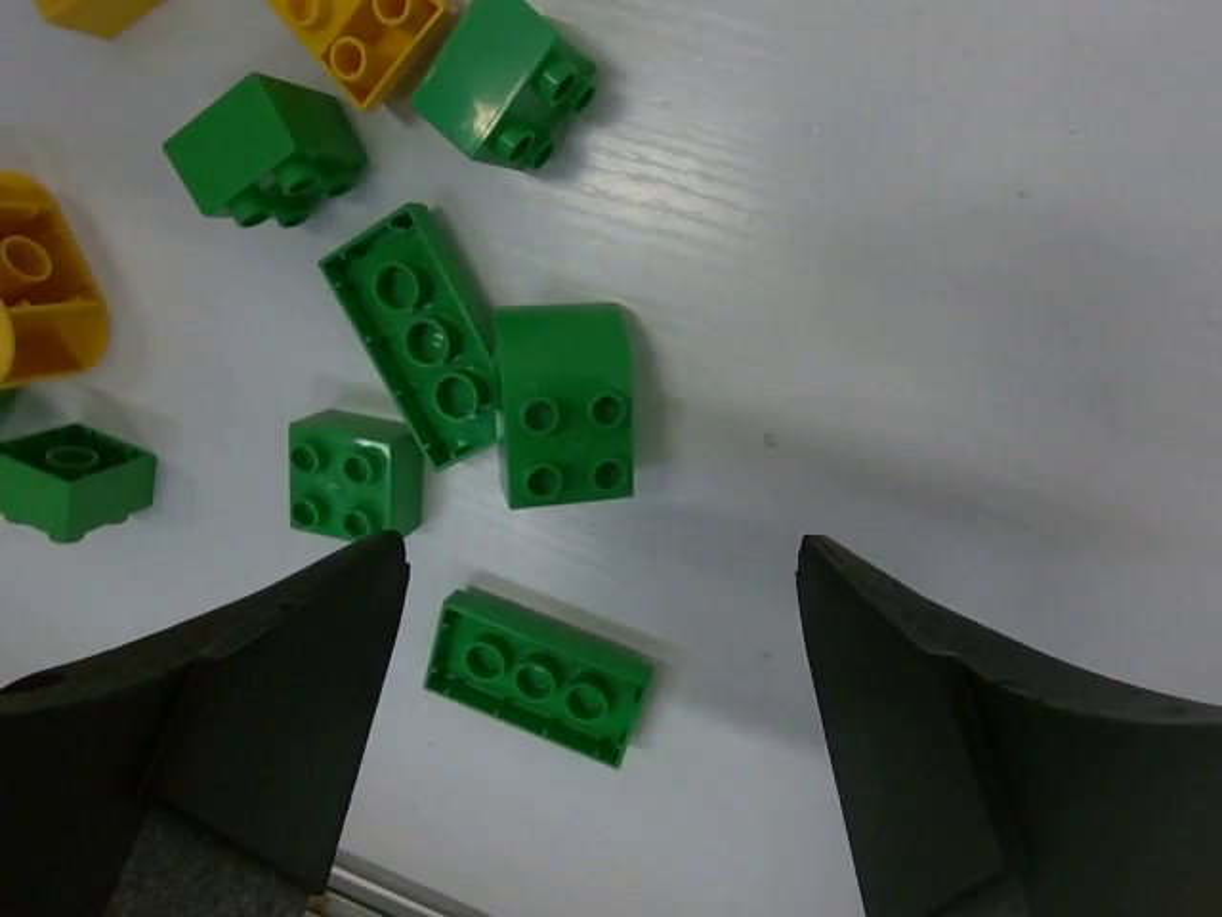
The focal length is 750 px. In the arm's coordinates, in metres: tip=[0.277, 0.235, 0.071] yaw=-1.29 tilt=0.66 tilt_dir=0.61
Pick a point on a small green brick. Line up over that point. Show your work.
Small green brick: pixel (73, 478)
Where the gripper would land: (658, 474)
Offset right in the picture: about -0.171 m
Offset up in the picture: about -0.007 m
Picture right, in the arm's axes = (cos(yaw), sin(yaw)) = (cos(-1.29), sin(-1.29)) = (0.277, -0.961)
Picture up, in the arm's axes = (-sin(yaw), cos(yaw)) = (0.961, 0.277)
Move = offset right * picture right + offset up * picture up = -0.171 * (0.277, -0.961) + (-0.007) * (0.961, 0.277) = (-0.054, 0.162) m
Target = tip + move = (0.277, 0.235) + (-0.054, 0.162) = (0.223, 0.397) m
Distance to move = sqrt((-0.054)^2 + 0.162^2) = 0.171 m
Already lined up (within 0.02 m)? 0.171 >= 0.02, so no
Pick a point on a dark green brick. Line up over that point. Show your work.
Dark green brick: pixel (506, 85)
Where the gripper would land: (658, 474)
Offset right in the picture: about -0.027 m
Offset up in the picture: about 0.091 m
Picture right, in the arm's axes = (cos(yaw), sin(yaw)) = (cos(-1.29), sin(-1.29)) = (0.277, -0.961)
Picture up, in the arm's axes = (-sin(yaw), cos(yaw)) = (0.961, 0.277)
Move = offset right * picture right + offset up * picture up = -0.027 * (0.277, -0.961) + 0.091 * (0.961, 0.277) = (0.080, 0.051) m
Target = tip + move = (0.277, 0.235) + (0.080, 0.051) = (0.357, 0.286) m
Distance to move = sqrt(0.080^2 + 0.051^2) = 0.095 m
Already lined up (within 0.02 m)? 0.095 >= 0.02, so no
